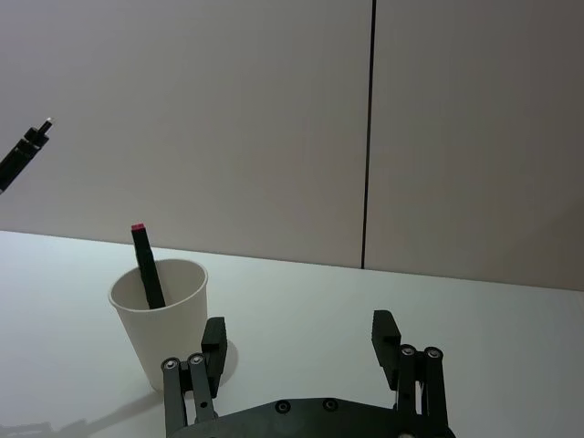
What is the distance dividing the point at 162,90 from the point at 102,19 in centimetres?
12.5

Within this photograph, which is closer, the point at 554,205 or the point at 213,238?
the point at 554,205

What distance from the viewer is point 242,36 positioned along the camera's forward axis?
0.508 metres

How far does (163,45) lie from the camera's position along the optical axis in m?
0.535

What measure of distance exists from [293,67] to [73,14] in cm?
33.3

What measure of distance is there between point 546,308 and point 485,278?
0.088 m

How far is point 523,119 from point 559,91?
0.048 meters

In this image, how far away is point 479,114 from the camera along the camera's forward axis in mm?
481

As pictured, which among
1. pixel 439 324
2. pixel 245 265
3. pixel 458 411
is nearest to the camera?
pixel 458 411

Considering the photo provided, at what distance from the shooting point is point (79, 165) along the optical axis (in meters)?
0.646

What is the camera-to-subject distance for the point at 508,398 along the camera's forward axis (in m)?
0.387

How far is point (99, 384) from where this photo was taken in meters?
0.396

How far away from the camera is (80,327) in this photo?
478mm

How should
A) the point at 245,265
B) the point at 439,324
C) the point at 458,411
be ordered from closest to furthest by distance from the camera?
1. the point at 458,411
2. the point at 439,324
3. the point at 245,265

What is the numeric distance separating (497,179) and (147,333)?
0.490 metres

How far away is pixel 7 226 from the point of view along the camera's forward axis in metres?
0.728

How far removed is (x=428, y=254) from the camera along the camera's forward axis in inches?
22.78

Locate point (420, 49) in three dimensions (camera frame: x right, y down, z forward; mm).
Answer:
(166, -222, 466)

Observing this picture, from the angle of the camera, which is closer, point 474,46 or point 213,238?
point 474,46

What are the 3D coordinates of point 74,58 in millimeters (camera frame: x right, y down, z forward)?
(-343, -251, 555)

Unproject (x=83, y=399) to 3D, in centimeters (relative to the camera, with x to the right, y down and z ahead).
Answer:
(-22.5, 19.3, 38.0)

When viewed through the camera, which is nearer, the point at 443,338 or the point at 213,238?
the point at 443,338

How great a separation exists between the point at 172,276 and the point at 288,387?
0.588 ft
